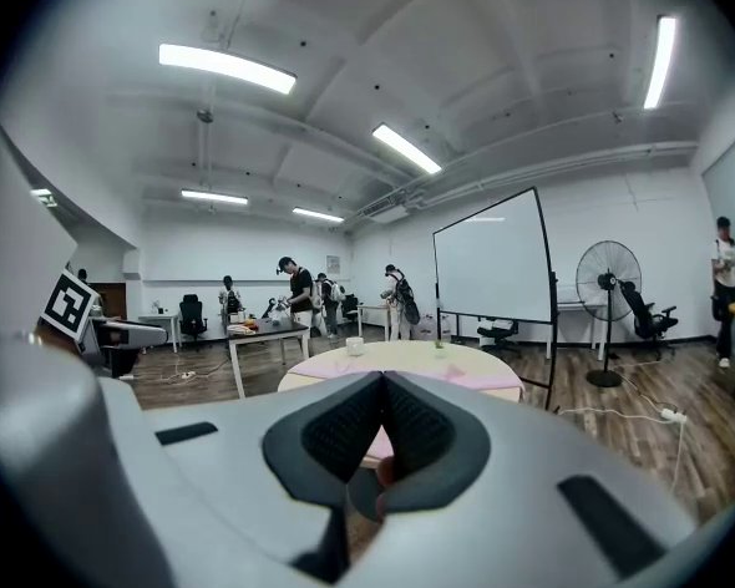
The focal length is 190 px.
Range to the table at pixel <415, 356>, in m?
It's 0.96 m away.
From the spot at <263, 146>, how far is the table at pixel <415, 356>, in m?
The distance is about 3.67 m.
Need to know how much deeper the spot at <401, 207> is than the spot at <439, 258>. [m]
That's about 1.81 m.
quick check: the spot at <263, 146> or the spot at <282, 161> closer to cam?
It's the spot at <263, 146>.
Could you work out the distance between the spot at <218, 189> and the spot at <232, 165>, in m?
About 0.54 m apart.
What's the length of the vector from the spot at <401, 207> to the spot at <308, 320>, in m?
It comes to 2.94 m.
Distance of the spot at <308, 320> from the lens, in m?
That's 2.50 m.
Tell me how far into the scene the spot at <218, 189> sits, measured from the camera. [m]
2.79 m, roughly.
